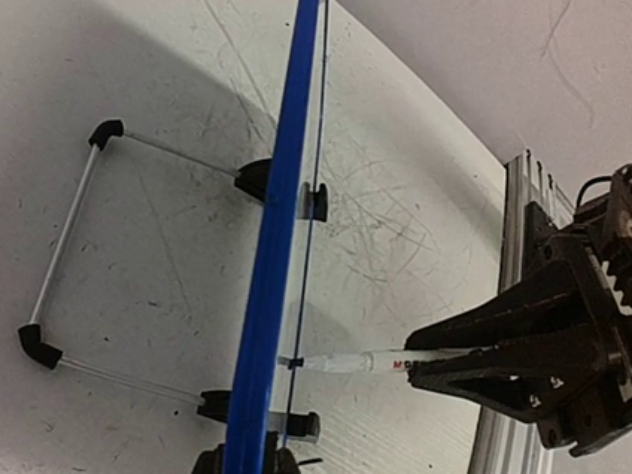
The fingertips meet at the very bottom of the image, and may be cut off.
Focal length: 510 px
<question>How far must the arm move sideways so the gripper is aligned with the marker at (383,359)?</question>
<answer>5.6 centimeters to the right to line up with the marker at (383,359).</answer>
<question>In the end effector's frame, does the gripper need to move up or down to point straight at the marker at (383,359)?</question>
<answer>To aim directly at the marker at (383,359), the end effector must shift, in its own frame, down.</answer>
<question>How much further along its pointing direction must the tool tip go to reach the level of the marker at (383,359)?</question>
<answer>That'd be 9.3 centimeters.</answer>
